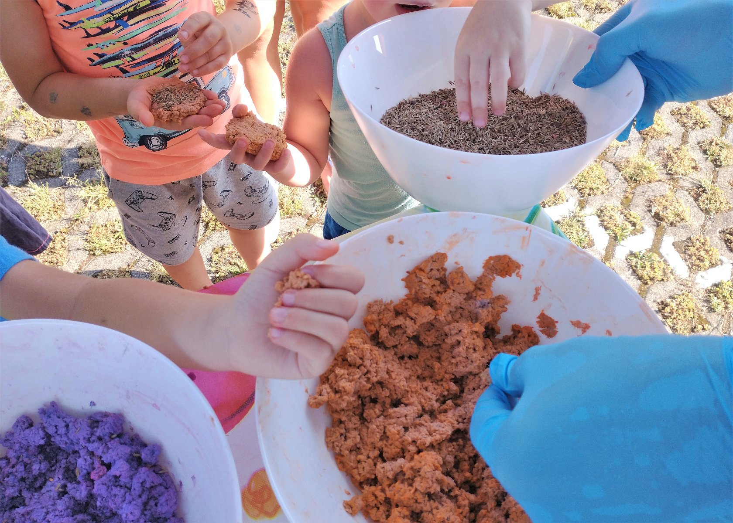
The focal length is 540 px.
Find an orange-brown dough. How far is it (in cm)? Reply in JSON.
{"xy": [421, 398], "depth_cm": 40.2}
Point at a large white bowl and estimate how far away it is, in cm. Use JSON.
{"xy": [384, 277], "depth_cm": 44.1}
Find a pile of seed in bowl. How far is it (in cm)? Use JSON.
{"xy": [499, 131], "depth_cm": 45.1}
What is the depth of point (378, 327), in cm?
43.5
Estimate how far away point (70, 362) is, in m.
0.370
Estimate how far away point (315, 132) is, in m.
0.621
